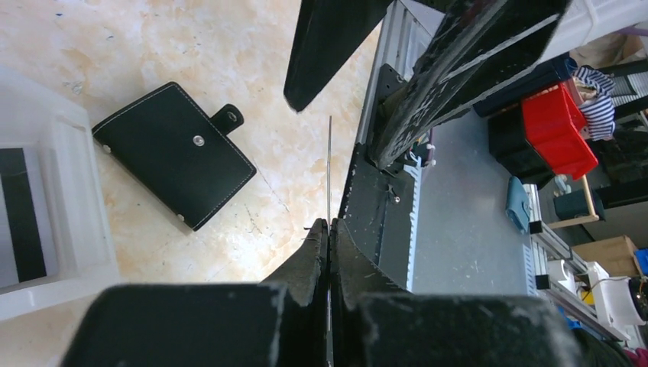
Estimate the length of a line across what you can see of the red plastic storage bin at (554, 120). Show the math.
Real size ≈ 20.1 cm
Edges: (538, 94), (580, 177)
Apparent size = √((580 - 538)² + (177 - 94)²) = 93 px
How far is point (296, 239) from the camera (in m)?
0.336
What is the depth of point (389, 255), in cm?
41.0
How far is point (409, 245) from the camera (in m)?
0.442
